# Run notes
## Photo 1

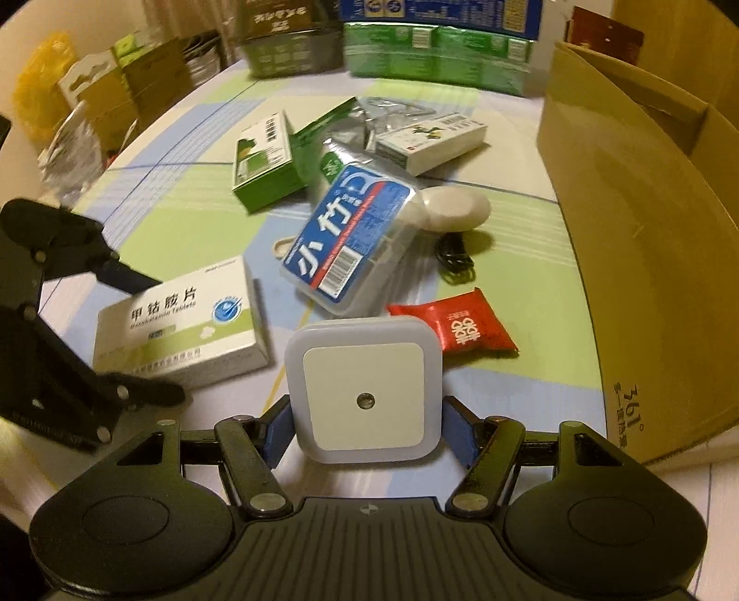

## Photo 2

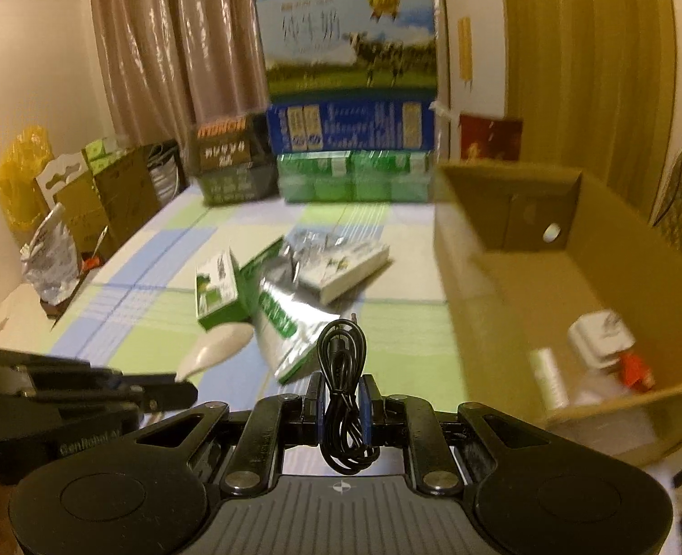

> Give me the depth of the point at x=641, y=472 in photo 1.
2.1 inches
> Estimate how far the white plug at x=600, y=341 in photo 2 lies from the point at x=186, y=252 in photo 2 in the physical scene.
23.2 inches
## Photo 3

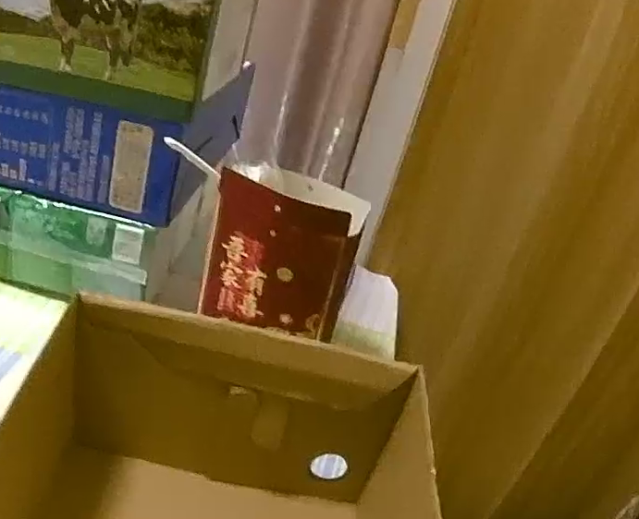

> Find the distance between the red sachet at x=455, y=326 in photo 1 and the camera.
7.1 inches
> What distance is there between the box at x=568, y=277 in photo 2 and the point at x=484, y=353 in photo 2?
10.5 inches
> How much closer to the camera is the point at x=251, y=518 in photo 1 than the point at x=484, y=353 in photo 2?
6.3 inches
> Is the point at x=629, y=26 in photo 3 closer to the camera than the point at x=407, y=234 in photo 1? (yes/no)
no
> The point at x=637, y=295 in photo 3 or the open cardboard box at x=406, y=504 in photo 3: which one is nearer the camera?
the open cardboard box at x=406, y=504 in photo 3
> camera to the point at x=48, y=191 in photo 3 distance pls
21.1 inches
